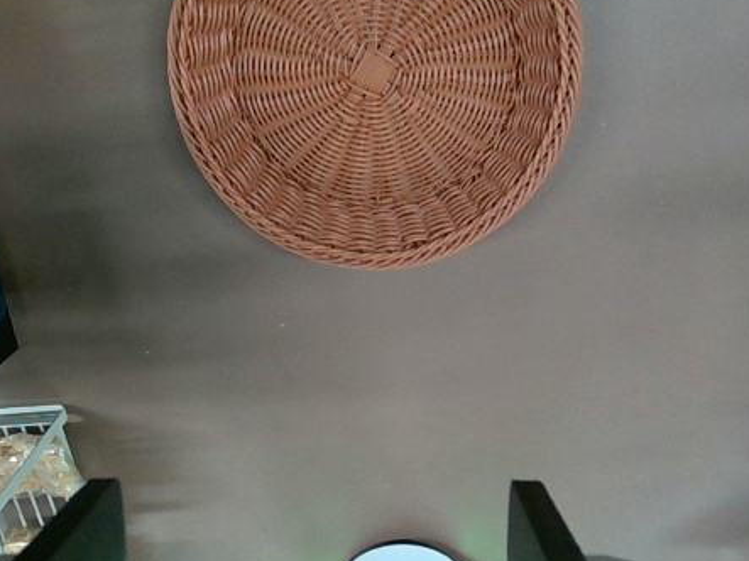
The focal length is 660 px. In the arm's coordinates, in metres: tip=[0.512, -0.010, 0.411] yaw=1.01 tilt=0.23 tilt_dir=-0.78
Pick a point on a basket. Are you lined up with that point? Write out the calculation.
Basket: at (374, 39)
Going straight down, the gripper lands at: (376, 156)
Error right in the picture ≈ -0.001 m
Error up in the picture ≈ 0.090 m
Picture right, in the arm's axes = (cos(yaw), sin(yaw)) = (cos(1.01), sin(1.01)) = (0.532, 0.847)
Picture up, in the arm's axes = (-sin(yaw), cos(yaw)) = (-0.847, 0.532)
Move = error right · picture right + error up · picture up = -0.001 · (0.532, 0.847) + 0.090 · (-0.847, 0.532) = (-0.077, 0.047) m
Target = tip + move = (0.512, -0.010) + (-0.077, 0.047) = (0.435, 0.037) m
Distance to move = √((-0.077)² + 0.047²) = 0.090 m
Lined up (within 0.02 m)? 0.090 ≥ 0.02, so no
